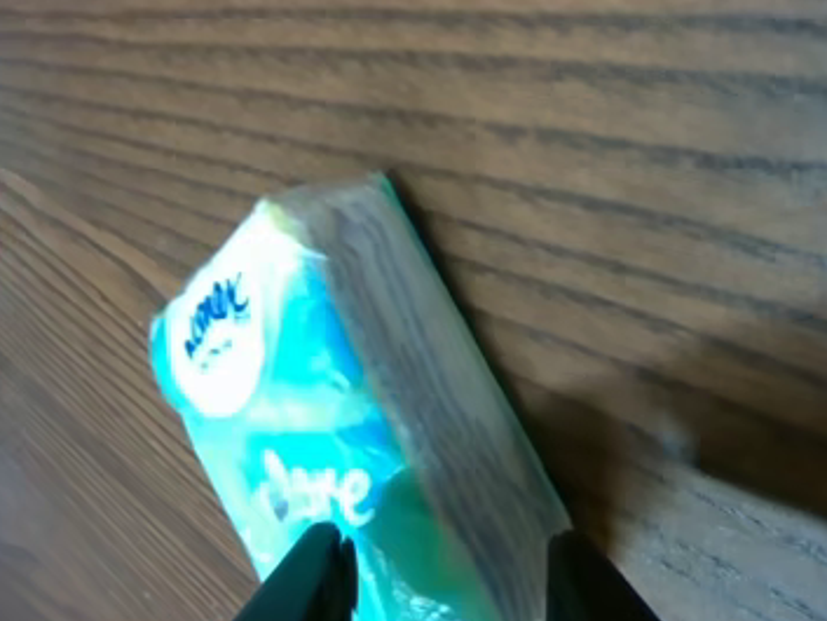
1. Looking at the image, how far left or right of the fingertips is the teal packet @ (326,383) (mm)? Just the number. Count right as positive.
-19
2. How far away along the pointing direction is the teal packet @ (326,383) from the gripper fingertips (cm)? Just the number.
1.6
